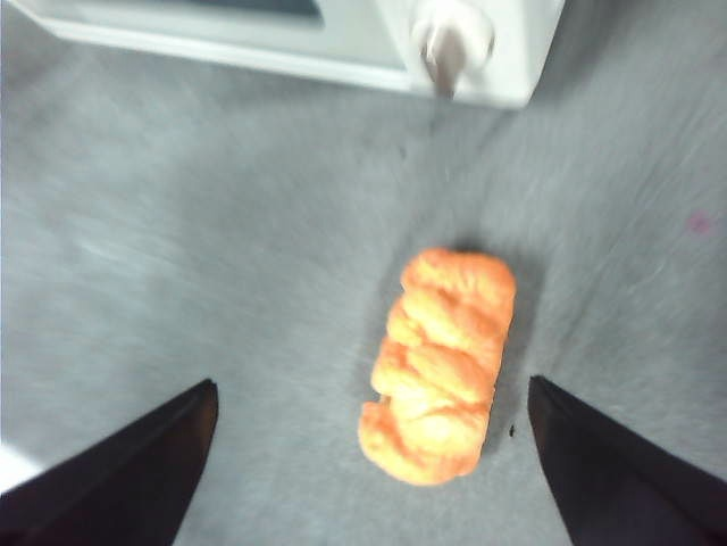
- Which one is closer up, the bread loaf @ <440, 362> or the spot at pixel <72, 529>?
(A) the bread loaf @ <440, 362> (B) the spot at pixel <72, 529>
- B
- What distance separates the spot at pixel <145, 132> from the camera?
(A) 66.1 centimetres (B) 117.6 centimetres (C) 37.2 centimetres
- C
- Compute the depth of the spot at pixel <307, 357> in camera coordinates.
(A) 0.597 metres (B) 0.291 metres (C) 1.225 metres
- B
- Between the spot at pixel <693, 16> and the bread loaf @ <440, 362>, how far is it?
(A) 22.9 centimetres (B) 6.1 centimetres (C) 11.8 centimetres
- A
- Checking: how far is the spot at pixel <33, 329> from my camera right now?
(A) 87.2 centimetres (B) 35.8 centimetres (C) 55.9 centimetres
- B
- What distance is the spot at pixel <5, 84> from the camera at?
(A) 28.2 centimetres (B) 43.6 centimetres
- B
